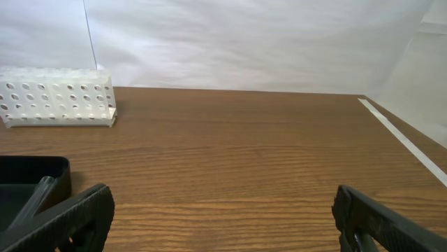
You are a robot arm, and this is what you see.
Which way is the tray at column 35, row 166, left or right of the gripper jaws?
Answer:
Left.
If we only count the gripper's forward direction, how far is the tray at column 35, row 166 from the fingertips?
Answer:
Roughly 16.2 cm.
